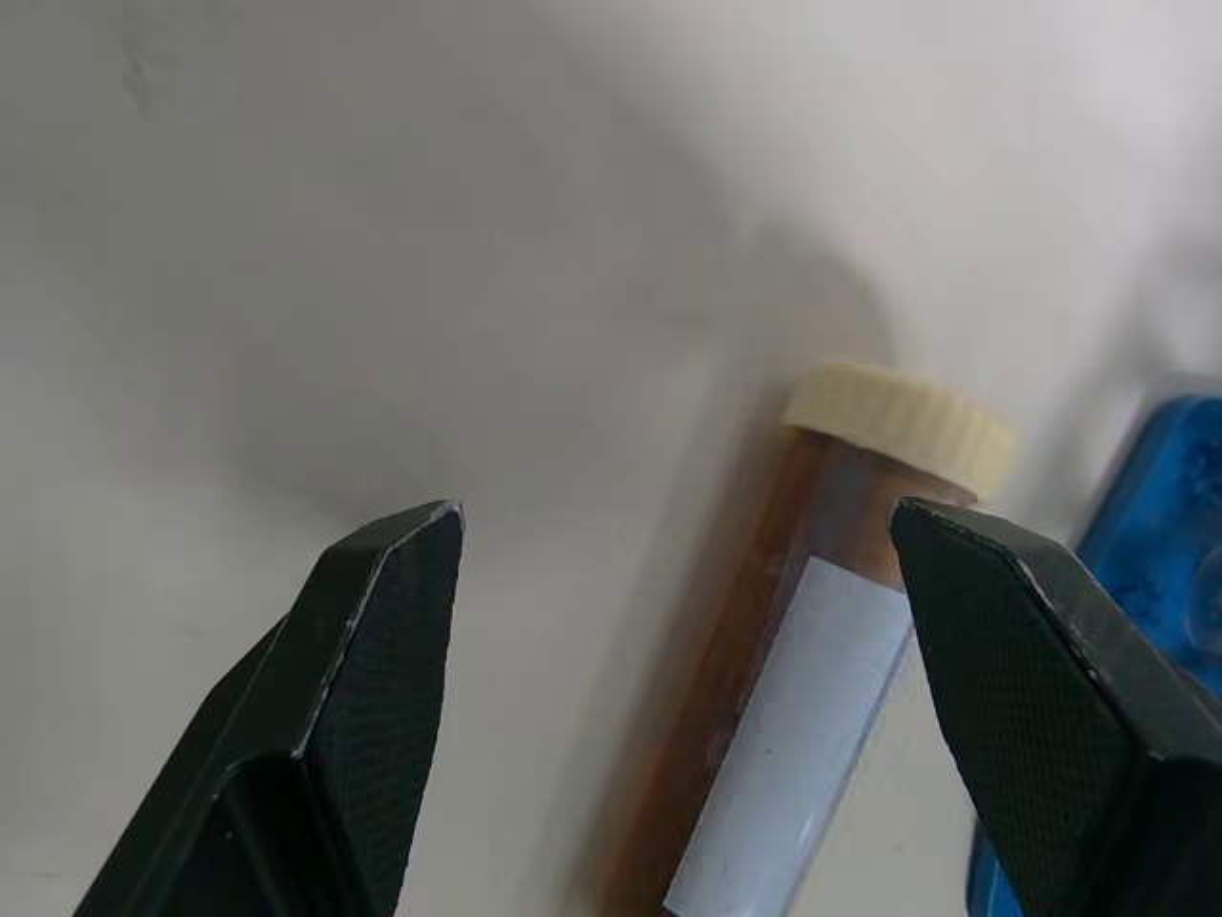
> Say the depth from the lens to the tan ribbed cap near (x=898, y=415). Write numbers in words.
Twelve centimetres
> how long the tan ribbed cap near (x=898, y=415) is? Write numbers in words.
Four centimetres
